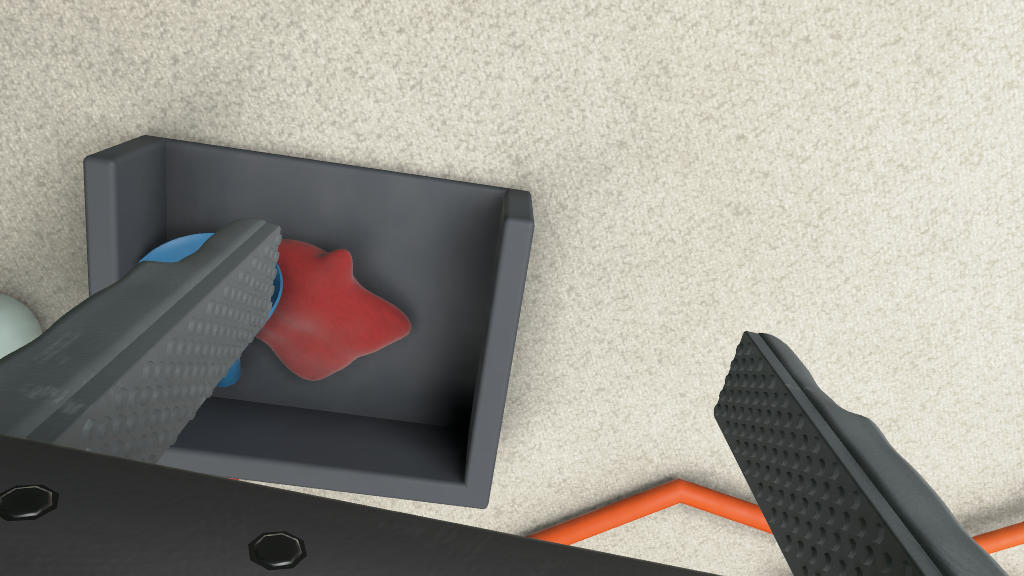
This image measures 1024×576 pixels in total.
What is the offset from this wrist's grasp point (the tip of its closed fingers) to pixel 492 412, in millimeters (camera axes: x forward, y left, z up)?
(347, 12, -77)

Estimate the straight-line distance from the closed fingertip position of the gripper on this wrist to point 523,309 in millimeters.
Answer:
412

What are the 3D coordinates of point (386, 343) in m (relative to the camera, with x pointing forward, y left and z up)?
(0.579, 0.094, -0.041)

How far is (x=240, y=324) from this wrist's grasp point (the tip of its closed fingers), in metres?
0.061

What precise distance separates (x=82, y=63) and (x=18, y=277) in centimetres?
17.5

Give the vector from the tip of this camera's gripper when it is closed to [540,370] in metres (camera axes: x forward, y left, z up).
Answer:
(0.430, -0.024, -0.057)

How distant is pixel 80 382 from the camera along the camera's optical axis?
9.9 centimetres

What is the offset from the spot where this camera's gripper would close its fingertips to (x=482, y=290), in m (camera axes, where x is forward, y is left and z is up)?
(0.398, 0.021, 0.007)

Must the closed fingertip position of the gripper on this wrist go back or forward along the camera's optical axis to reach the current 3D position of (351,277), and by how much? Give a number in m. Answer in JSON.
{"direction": "forward", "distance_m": 0.372}

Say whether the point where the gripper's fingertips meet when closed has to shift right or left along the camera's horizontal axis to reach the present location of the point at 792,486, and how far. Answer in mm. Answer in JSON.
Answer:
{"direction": "right", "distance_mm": 54}

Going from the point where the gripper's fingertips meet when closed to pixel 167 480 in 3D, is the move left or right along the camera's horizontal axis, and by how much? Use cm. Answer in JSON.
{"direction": "left", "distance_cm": 3.0}

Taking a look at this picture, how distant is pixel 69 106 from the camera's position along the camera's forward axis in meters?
0.543

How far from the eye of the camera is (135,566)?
6.0cm

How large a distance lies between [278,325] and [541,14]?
289 mm

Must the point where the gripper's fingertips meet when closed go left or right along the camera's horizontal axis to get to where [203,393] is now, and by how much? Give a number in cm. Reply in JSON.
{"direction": "left", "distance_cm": 5.5}

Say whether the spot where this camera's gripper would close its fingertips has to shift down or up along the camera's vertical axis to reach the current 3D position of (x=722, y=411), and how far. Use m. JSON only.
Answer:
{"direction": "down", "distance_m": 0.021}

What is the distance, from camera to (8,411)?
90mm

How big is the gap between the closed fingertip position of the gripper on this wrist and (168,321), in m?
0.083

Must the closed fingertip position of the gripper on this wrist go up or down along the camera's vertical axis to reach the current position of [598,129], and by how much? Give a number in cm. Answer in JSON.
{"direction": "up", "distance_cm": 12.1}

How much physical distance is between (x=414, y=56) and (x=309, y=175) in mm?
112
